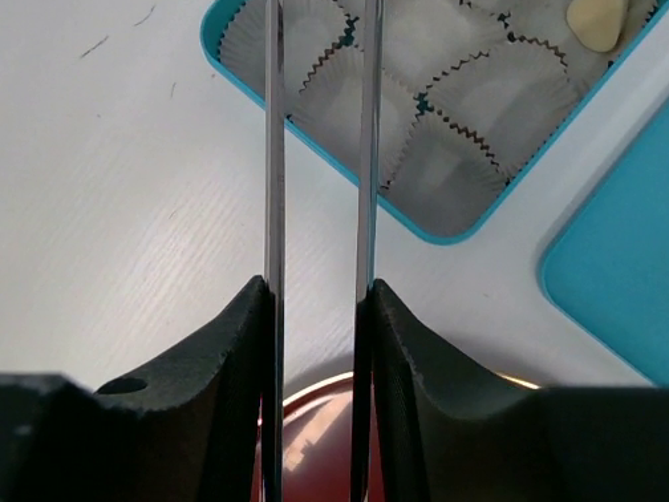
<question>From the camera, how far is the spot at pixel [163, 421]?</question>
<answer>approximately 4.5 centimetres</answer>
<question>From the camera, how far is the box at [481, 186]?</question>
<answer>approximately 29.3 centimetres</answer>
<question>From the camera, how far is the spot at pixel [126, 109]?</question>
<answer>approximately 34.0 centimetres</answer>
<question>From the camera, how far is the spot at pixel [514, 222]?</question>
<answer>approximately 30.8 centimetres</answer>
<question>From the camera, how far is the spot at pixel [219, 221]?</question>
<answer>approximately 33.4 centimetres</answer>
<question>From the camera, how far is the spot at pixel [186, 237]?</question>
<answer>approximately 33.7 centimetres</answer>
